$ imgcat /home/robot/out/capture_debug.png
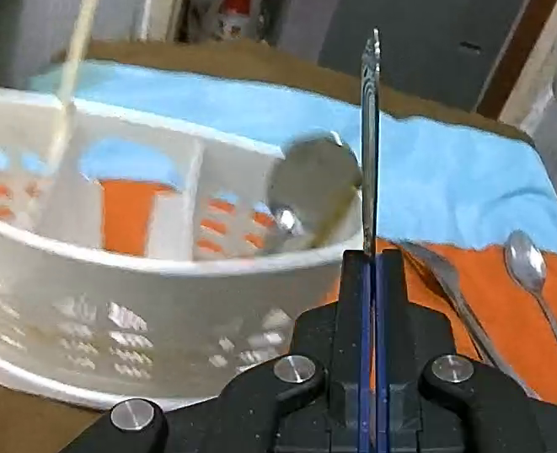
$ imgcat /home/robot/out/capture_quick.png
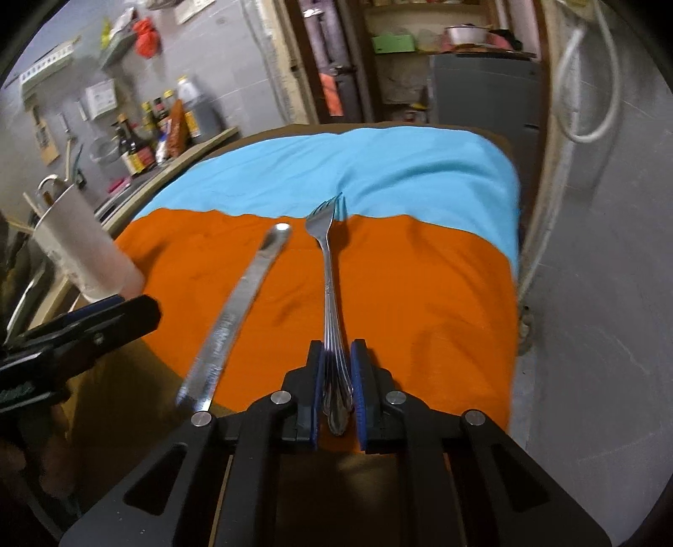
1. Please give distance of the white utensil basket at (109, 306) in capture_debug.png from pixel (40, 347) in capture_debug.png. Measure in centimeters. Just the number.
5.5
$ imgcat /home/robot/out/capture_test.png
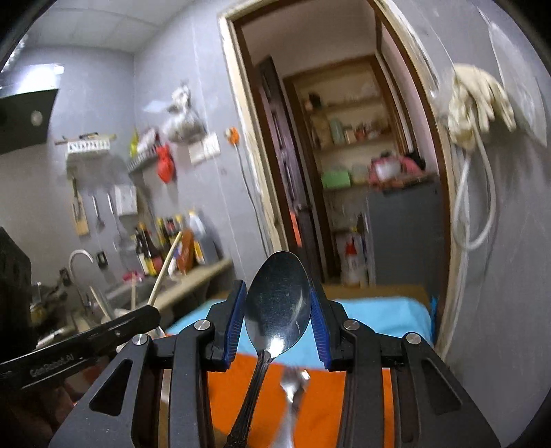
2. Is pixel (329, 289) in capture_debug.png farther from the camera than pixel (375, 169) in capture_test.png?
no
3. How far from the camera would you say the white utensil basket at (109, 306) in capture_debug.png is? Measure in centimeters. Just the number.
17.5
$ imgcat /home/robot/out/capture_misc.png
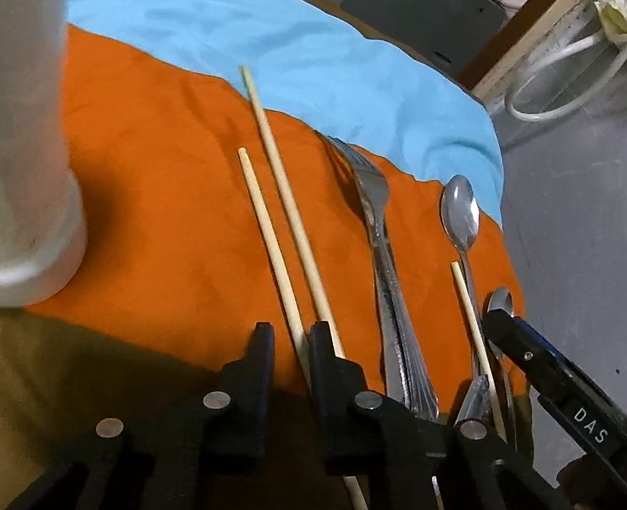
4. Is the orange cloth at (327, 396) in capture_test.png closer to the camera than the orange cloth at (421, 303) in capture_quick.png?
no
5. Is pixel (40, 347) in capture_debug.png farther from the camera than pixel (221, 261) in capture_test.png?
no
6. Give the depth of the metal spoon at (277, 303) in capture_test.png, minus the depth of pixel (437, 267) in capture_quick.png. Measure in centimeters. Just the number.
-4.3
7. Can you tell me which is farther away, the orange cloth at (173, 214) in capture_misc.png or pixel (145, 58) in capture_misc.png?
pixel (145, 58) in capture_misc.png
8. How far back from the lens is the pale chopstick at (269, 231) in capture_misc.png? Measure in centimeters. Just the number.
14.6
